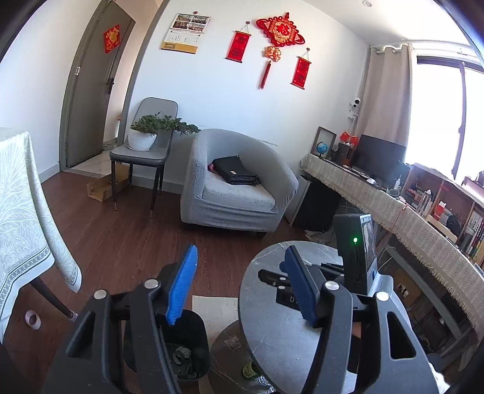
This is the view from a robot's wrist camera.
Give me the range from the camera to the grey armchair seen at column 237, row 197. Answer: It's roughly 110.5 centimetres from the lens.
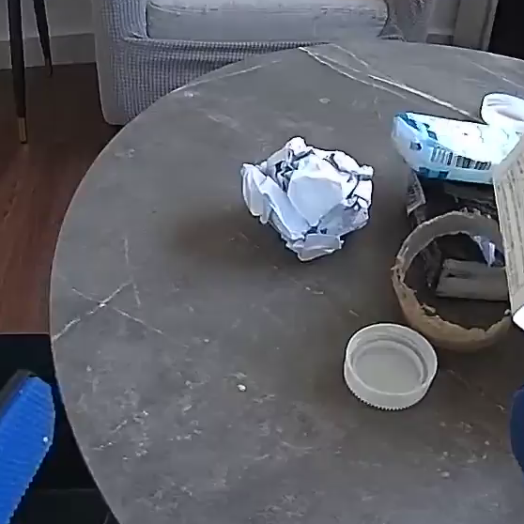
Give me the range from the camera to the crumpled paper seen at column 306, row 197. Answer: It's roughly 22.2 centimetres from the lens.
